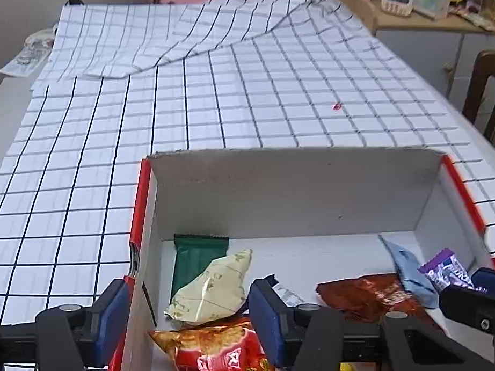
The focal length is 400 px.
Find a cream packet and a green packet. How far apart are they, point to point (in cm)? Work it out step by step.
Cream packet: pixel (209, 291), depth ≈ 29.0 cm
Green packet: pixel (193, 258), depth ≈ 38.4 cm
Offset in the image plane ≈ 1.4 cm
Depth offset = 38.4 - 29.0 = 9.4 cm
Straight-line distance = √(offset in the image plane² + depth offset²) = √(1.4² + 9.4²) = 9.5 cm
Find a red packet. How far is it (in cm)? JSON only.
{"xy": [220, 363], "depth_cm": 24.8}
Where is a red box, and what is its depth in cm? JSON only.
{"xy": [290, 178], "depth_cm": 35.2}
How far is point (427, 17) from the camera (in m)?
0.810
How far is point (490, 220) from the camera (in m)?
0.388
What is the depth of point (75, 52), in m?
0.766
